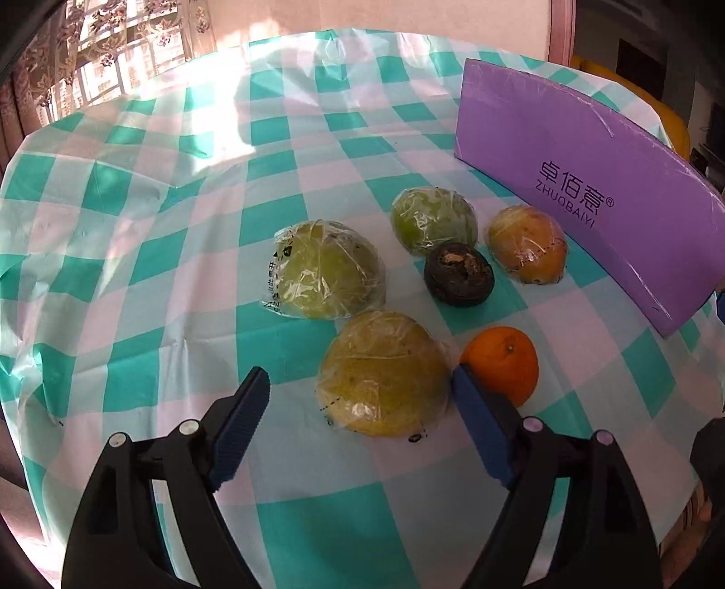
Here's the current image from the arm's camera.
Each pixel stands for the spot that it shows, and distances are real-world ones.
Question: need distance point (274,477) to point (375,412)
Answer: Around 5.6 cm.

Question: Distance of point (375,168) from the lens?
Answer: Around 25.5 cm.

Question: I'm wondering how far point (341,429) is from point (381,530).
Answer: Around 5.0 cm.

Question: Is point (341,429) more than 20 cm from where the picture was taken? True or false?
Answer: False.

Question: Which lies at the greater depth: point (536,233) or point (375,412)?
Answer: Point (536,233).

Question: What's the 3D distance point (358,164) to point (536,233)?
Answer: Around 18.9 cm.

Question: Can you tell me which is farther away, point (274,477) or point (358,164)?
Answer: Point (358,164).

